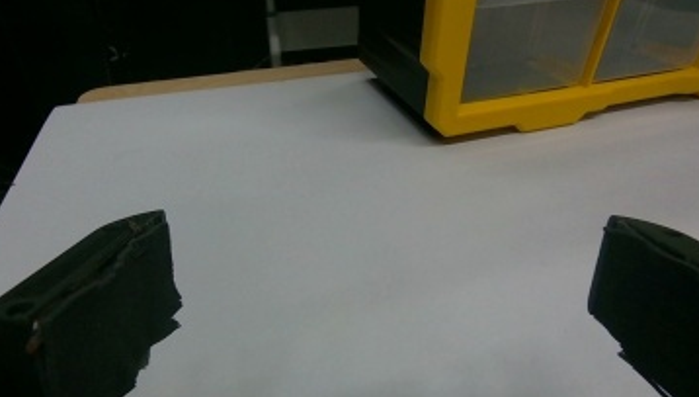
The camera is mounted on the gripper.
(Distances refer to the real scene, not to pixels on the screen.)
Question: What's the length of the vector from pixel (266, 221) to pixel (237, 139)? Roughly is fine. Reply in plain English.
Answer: Just about 4 in.

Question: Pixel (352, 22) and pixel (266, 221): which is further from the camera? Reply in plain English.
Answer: I think pixel (352, 22).

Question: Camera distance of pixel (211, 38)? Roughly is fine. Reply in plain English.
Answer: Pixel (211, 38) sits about 51 in away.

